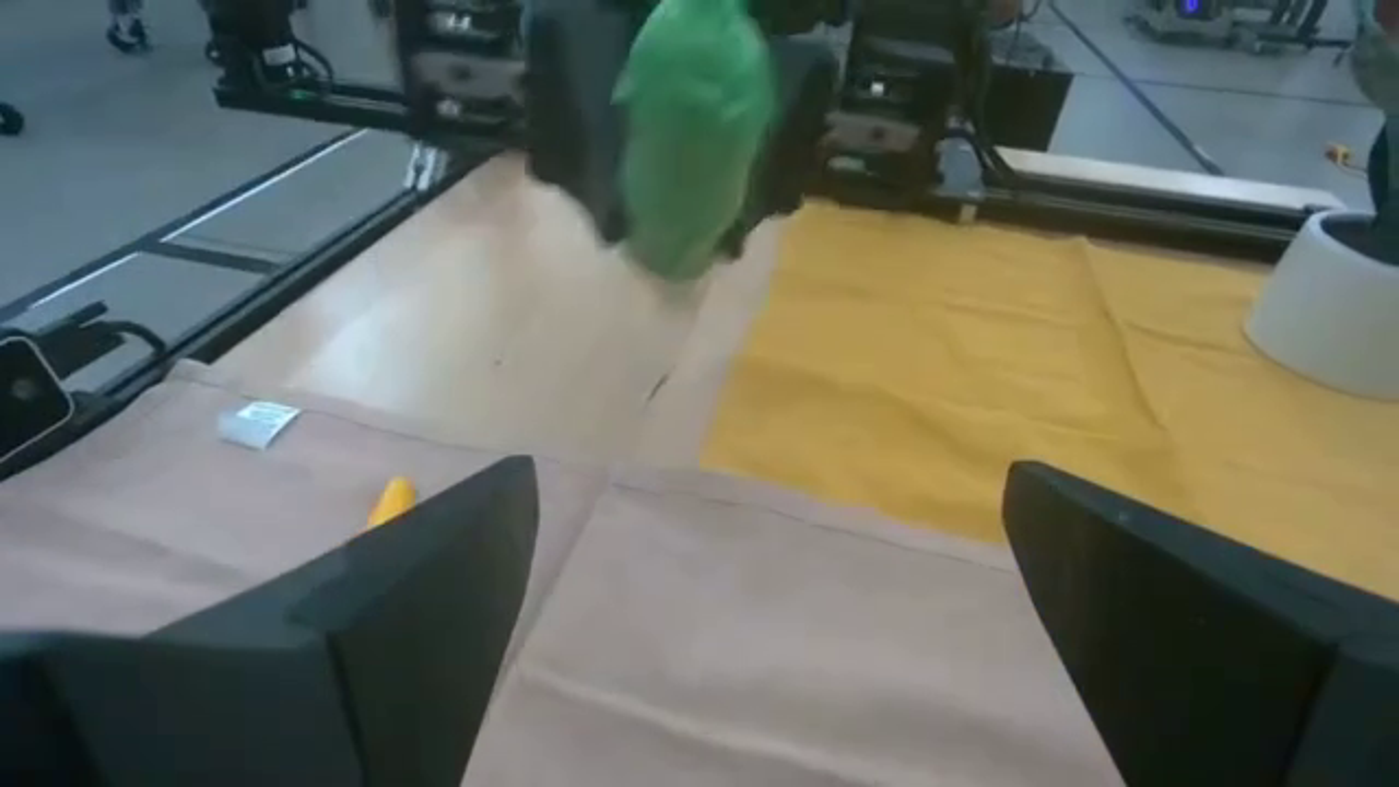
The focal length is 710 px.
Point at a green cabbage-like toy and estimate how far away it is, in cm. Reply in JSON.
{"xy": [696, 95], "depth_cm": 14.1}
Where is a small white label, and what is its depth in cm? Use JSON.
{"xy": [250, 427], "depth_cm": 32.6}
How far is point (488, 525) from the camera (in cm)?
9.5
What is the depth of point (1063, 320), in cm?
44.8
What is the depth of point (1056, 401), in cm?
38.0
